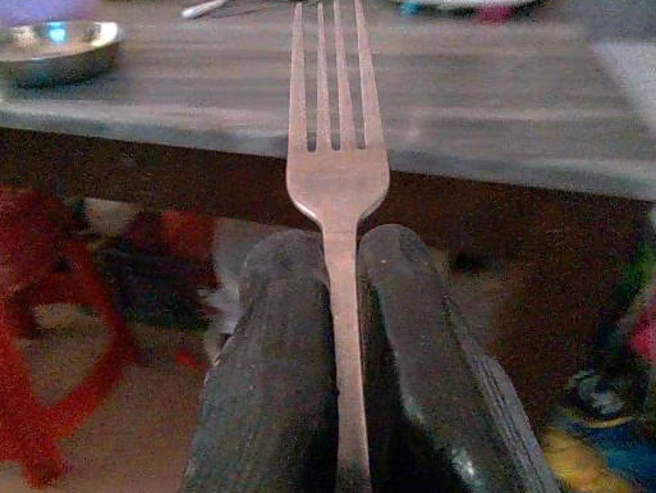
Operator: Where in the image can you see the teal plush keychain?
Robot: I can't see the teal plush keychain here.
